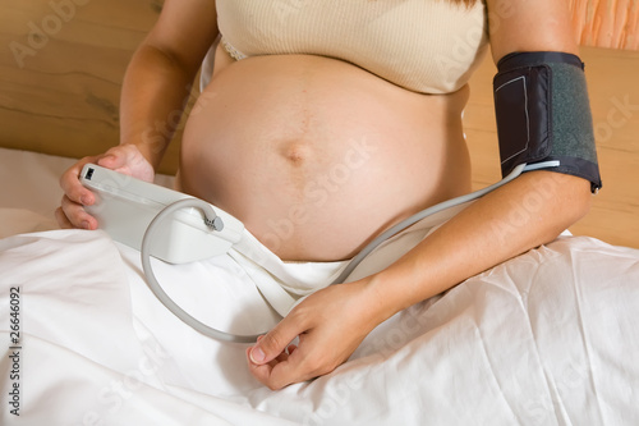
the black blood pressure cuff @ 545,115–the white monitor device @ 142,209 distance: 42.4 cm.
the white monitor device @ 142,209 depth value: 114.2 cm.
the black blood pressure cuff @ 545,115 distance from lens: 114.5 cm.
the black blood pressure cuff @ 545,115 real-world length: 16.1 cm.
